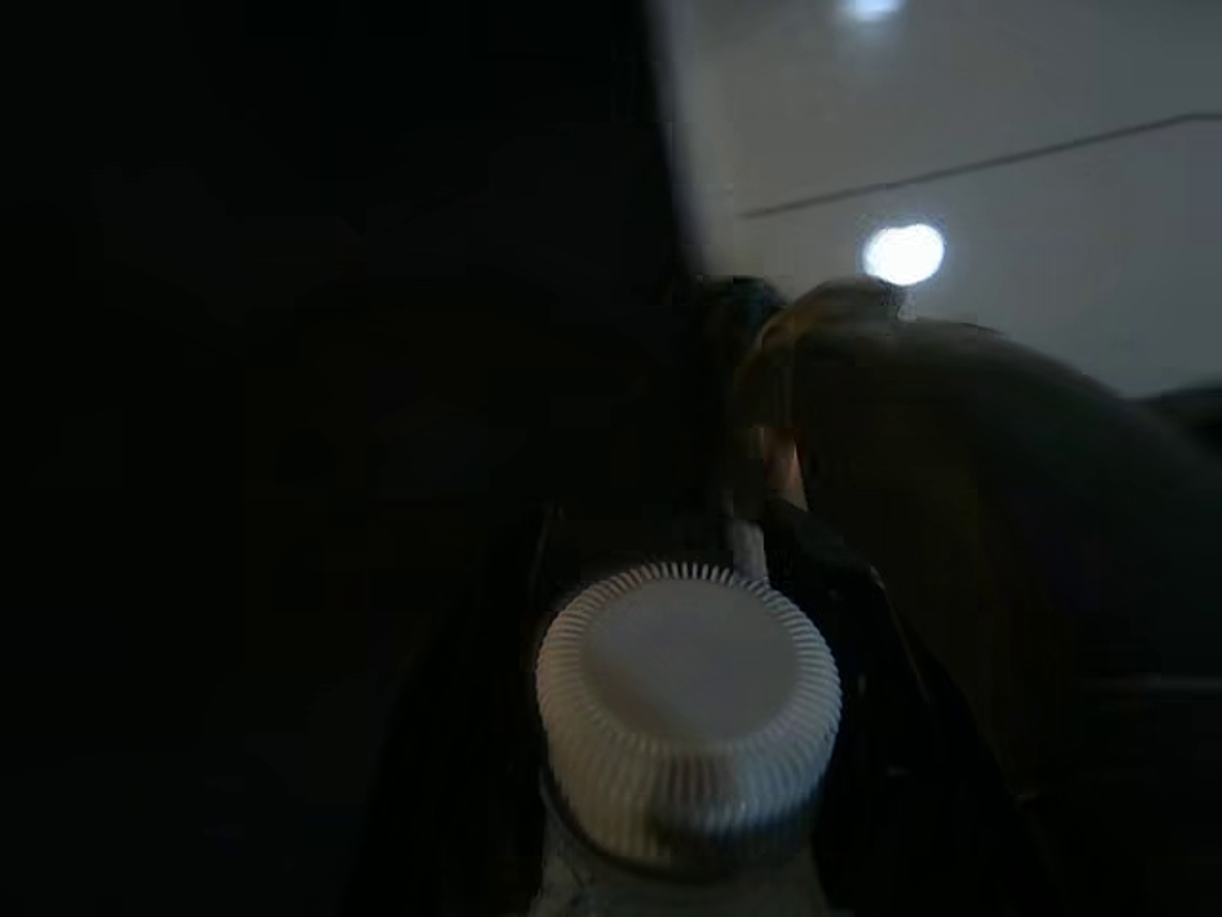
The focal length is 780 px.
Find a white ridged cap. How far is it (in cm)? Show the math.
Pixel: (690, 686)
Opposite edges: (543, 716), (839, 716)
Size in the image = 839 - 543 = 296 px
Actual size ≈ 2.6 cm
Distance from the camera = focal length · actual size / size in the image = 780 · 2.6 / 296 = 6.9 cm
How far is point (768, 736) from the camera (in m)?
0.065
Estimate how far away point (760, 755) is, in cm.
6.4
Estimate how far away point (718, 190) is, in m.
0.578
